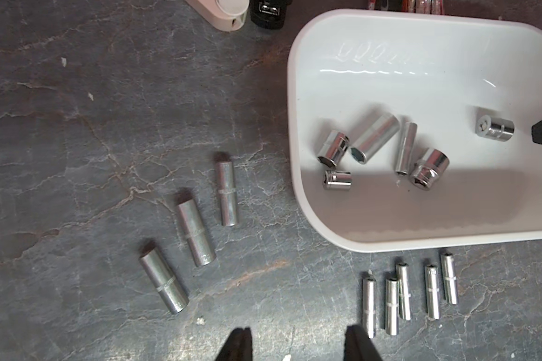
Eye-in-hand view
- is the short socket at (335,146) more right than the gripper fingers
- yep
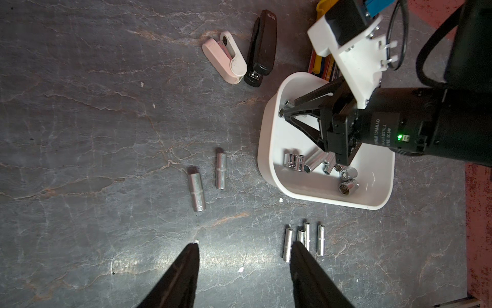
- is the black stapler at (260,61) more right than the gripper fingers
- yep
